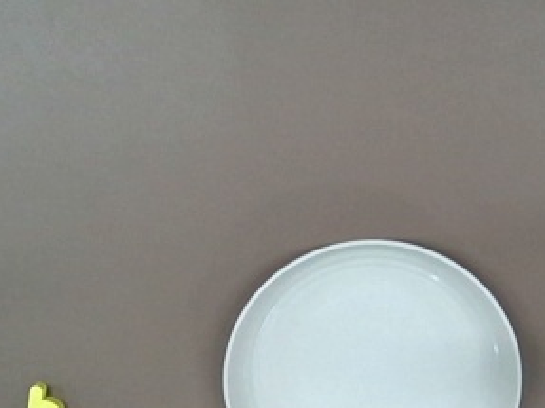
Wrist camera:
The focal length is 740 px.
(1) The beige plate at 371,380 closer than 100 centimetres to the lens? (yes/no)
Solution: yes
(2) Point 238,228 closer than 90 centimetres to the lens? (yes/no)
Solution: yes
(3) Point 306,401 closer than 30 centimetres to the lens? (yes/no)
Solution: no
(4) Point 215,240 closer than 100 centimetres to the lens? (yes/no)
Solution: yes
